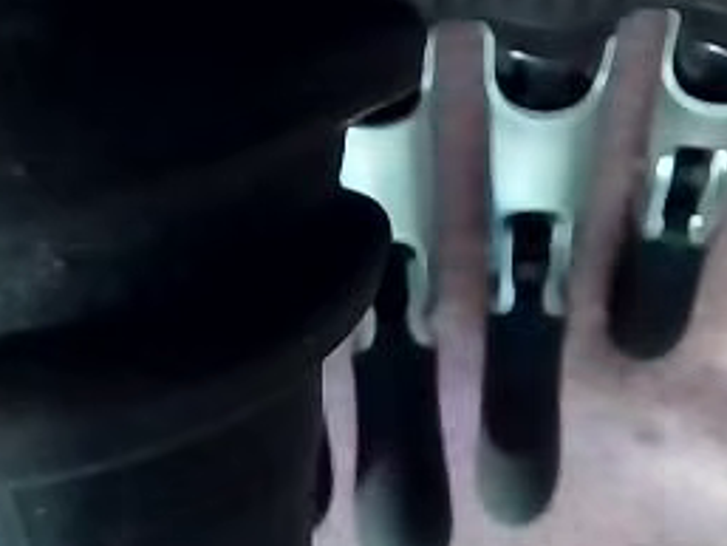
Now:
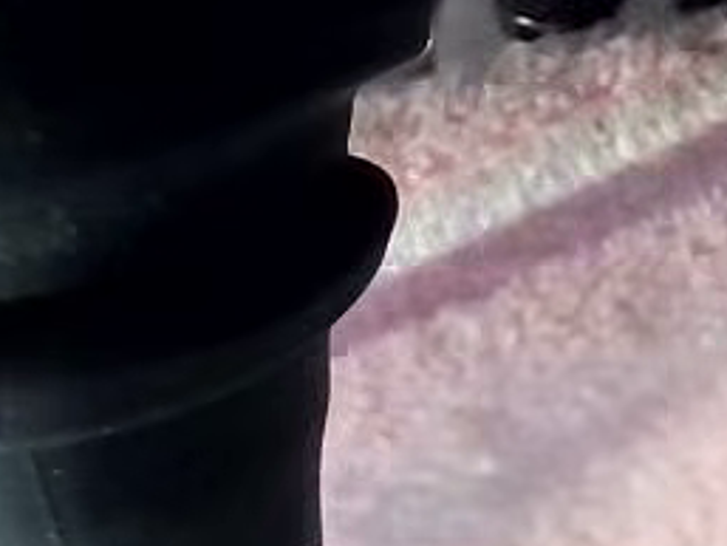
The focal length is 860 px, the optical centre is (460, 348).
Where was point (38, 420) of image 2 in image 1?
on the gripper
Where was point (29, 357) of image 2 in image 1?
on the gripper
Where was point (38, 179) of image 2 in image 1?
on the gripper
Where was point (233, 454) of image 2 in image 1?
on the gripper
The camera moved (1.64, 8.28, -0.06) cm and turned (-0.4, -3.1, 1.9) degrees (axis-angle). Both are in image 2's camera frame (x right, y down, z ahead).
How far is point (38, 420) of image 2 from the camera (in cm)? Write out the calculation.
Match in image 1: it moves with the camera, so can't triangulate
Estimated depth ≈ 5.6 cm
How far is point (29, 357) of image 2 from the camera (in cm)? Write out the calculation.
Match in image 1: it moves with the camera, so can't triangulate
Estimated depth ≈ 5.5 cm
